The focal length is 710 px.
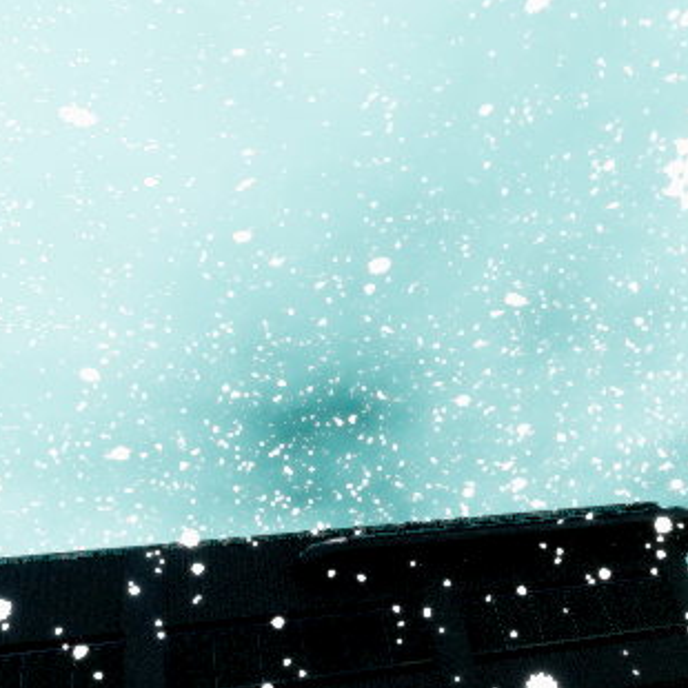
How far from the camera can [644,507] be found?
23.1 m

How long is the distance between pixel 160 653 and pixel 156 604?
130 cm

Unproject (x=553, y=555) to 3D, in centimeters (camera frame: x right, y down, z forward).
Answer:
(657, 669, 2146)

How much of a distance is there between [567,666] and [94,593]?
1301 centimetres

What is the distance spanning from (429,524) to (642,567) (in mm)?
6999

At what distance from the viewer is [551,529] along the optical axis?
20560mm

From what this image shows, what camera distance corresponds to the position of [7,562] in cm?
1876

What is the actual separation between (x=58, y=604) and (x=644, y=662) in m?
16.2

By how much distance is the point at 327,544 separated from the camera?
19.3 m

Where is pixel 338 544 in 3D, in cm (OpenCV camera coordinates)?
(-11, 560, 1922)

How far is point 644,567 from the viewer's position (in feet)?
71.1

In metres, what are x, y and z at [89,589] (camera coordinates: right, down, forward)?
(-6.65, 6.55, 18.67)

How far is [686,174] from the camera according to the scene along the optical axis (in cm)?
104

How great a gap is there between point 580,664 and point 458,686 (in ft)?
12.4

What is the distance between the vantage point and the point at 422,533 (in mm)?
19840

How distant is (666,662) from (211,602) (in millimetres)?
13058

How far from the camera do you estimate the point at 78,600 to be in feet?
60.5

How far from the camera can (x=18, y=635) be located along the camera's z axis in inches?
693
